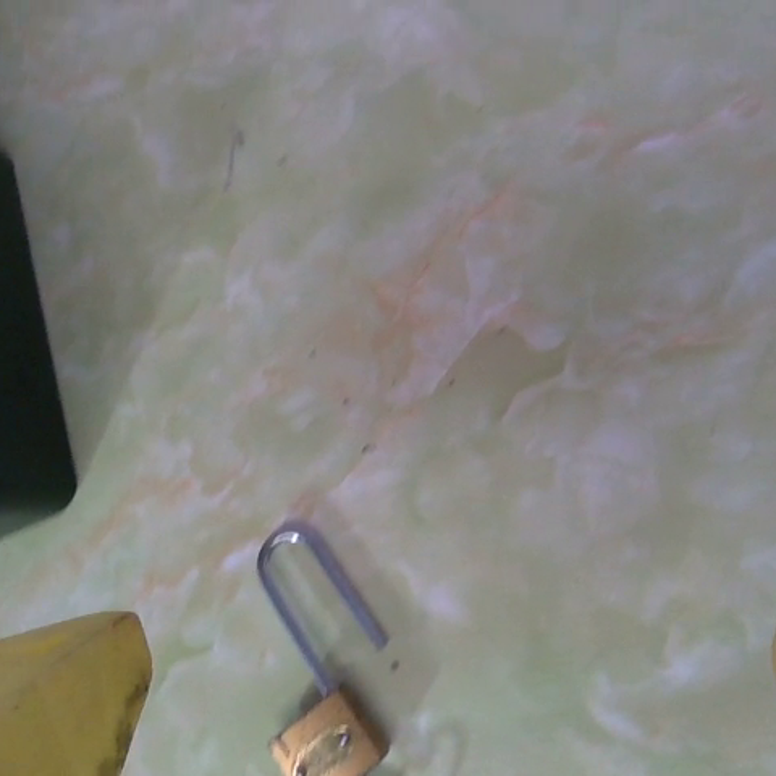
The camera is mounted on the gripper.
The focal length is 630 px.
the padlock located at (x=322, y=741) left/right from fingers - 4 cm to the left
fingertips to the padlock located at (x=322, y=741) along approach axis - 6 cm
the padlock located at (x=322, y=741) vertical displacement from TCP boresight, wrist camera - 11 cm down
